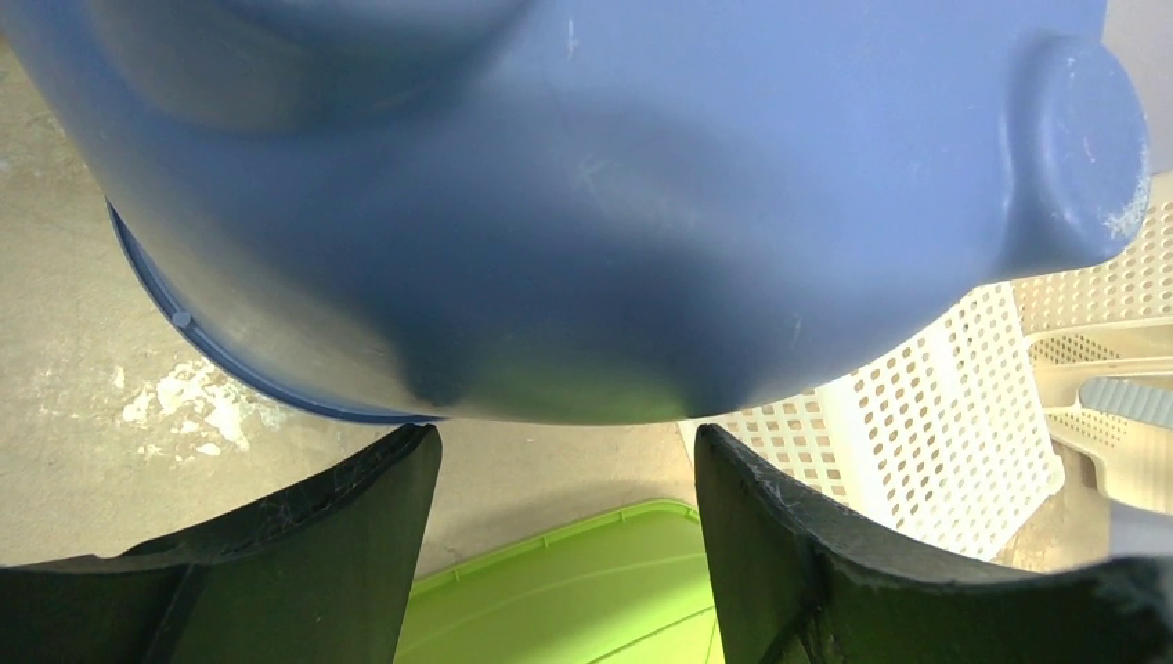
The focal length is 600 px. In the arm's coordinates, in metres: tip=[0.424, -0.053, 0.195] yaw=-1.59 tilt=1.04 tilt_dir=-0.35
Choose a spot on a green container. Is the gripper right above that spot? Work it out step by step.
Green container: at (592, 594)
Going straight down, the gripper lands at: (409, 417)
Error right in the image ≈ 0.078 m
Error up in the image ≈ -0.084 m
Image right, in the arm's axes = (cos(yaw), sin(yaw)) = (cos(-1.59), sin(-1.59)) = (-0.019, -1.000)
Image up, in the arm's axes = (-sin(yaw), cos(yaw)) = (1.000, -0.019)
Move = error right × image right + error up × image up = 0.078 × (-0.019, -1.000) + (-0.084) × (1.000, -0.019) = (-0.085, -0.076) m
New position = tip + move = (0.424, -0.053) + (-0.085, -0.076) = (0.339, -0.129) m
Length of the move = √((-0.085)² + (-0.076)²) = 0.114 m
Lined up (within 0.02 m)? 0.114 ≥ 0.02, so no
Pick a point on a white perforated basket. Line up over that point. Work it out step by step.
White perforated basket: at (915, 439)
Going straight down, the gripper lands at: (409, 417)
Error right in the image ≈ 0.266 m
Error up in the image ≈ -0.012 m
Image right, in the arm's axes = (cos(yaw), sin(yaw)) = (cos(-1.59), sin(-1.59)) = (-0.019, -1.000)
Image up, in the arm's axes = (-sin(yaw), cos(yaw)) = (1.000, -0.019)
Move = error right × image right + error up × image up = 0.266 × (-0.019, -1.000) + (-0.012) × (1.000, -0.019) = (-0.017, -0.266) m
New position = tip + move = (0.424, -0.053) + (-0.017, -0.266) = (0.407, -0.319) m
Length of the move = √((-0.017)² + (-0.266)²) = 0.267 m
Lined up to begin with (within 0.02 m)? 0.267 ≥ 0.02, so no
